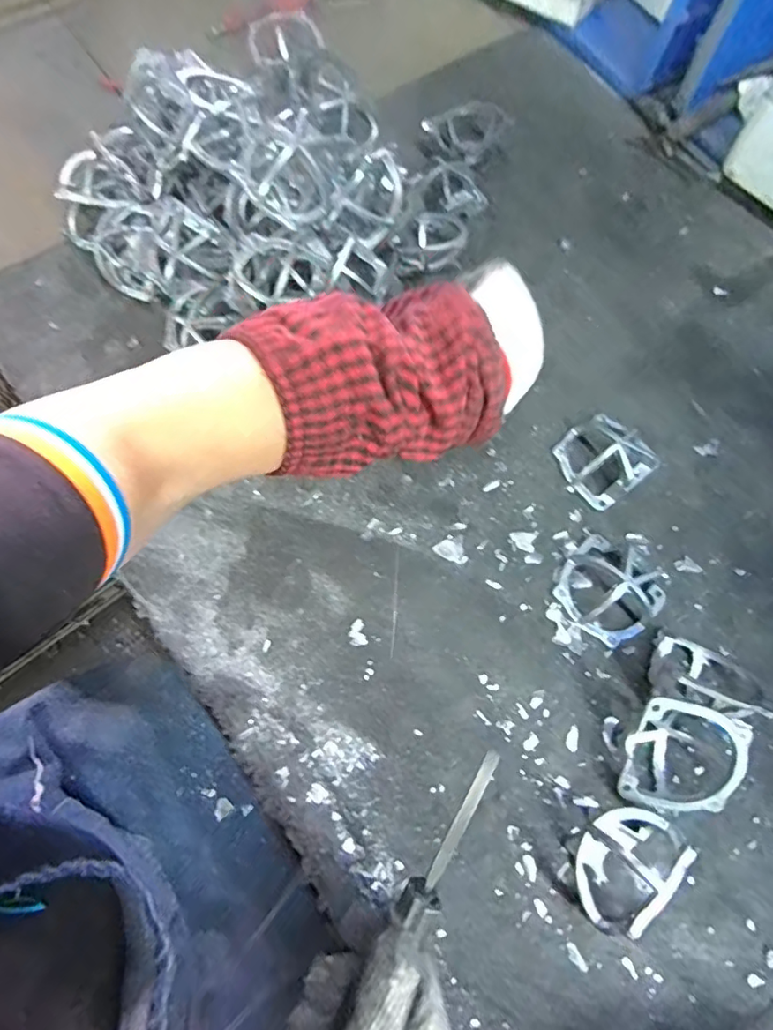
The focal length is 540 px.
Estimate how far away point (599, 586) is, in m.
0.432
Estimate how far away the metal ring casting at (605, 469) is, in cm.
49.3
